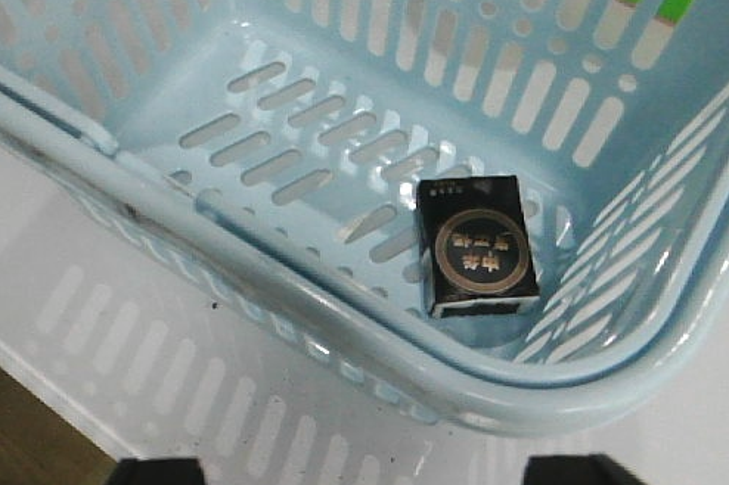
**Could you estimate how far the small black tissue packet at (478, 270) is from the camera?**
Close to 37.5 cm.

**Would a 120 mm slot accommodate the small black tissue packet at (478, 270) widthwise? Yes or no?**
Yes

